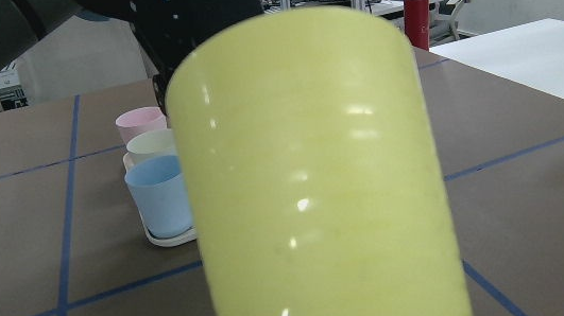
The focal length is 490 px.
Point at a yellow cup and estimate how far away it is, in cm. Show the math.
Position in the image: (297, 115)
Edges: (197, 231), (441, 174)
Size in pixels = sqrt((441 - 197)^2 + (231 - 174)^2) = 251 px
Actual size: about 6.7 cm
Depth = focal length * actual size / size in pixels = 490 * 6.7 / 251 = 13.1 cm
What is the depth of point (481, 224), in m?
0.56
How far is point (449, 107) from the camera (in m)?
0.85
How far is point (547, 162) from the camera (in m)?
0.65
